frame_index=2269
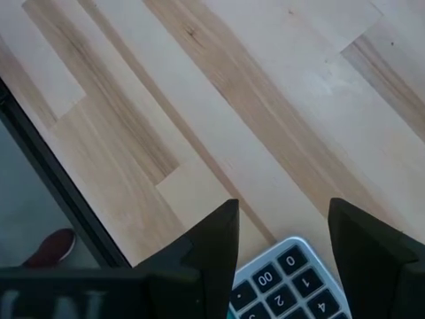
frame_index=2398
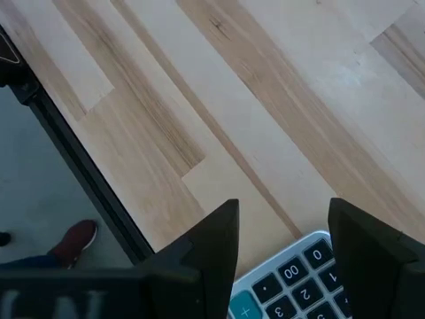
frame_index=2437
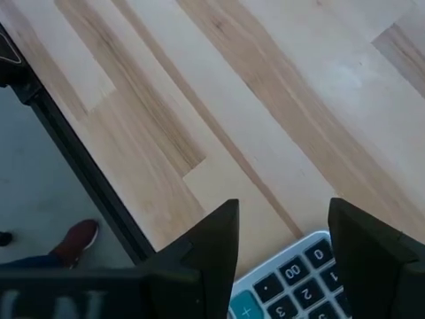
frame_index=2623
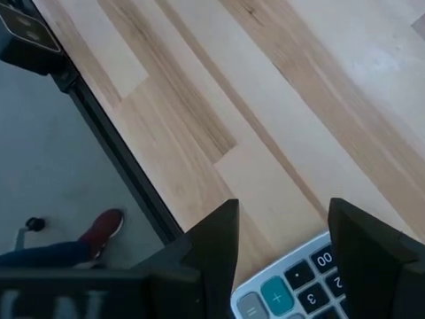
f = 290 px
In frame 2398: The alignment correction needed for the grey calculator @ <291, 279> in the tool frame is 15 millimetres right and 88 millimetres down.
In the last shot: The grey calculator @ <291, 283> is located 112 millimetres from the end effector's fingertips.
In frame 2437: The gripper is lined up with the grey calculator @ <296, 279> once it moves 18 millimetres right and 88 millimetres down.
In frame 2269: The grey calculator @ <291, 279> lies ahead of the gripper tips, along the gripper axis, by 57 millimetres.
